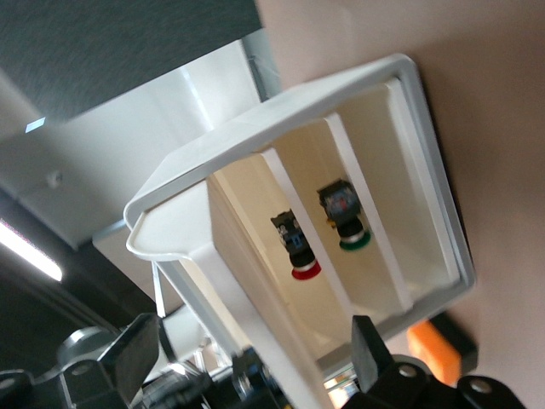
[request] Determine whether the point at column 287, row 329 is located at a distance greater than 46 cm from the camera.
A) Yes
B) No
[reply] B
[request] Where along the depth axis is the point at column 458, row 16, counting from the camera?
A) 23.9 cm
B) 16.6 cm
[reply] A
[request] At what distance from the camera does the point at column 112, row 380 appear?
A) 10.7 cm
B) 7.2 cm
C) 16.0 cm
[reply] A
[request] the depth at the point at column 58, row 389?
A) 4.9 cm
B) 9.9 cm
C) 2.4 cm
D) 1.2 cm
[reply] B
